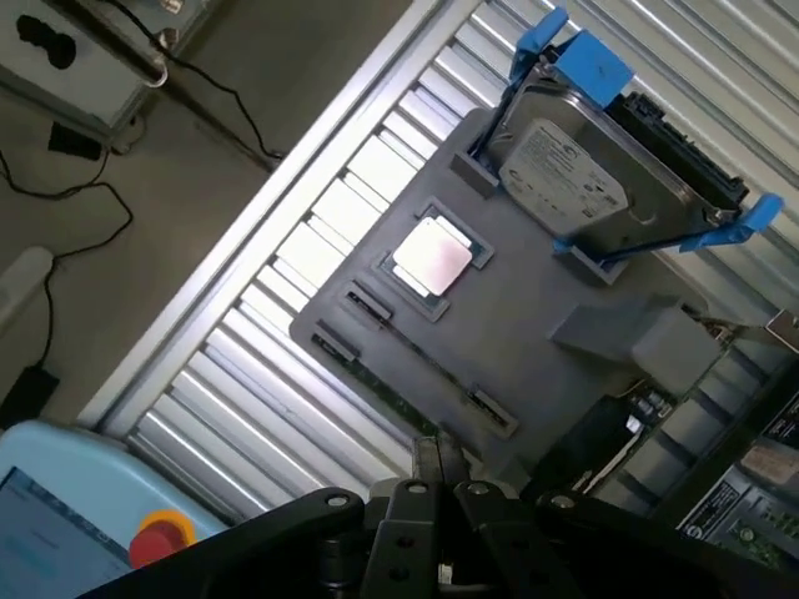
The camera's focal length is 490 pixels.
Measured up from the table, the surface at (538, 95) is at 14 centimetres.
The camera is 35 centimetres above the table.
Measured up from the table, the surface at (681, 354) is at 15 centimetres.
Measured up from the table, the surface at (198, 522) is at 4 centimetres.
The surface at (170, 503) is 4 centimetres above the table.
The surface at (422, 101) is 0 centimetres above the table.
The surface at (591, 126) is 15 centimetres above the table.
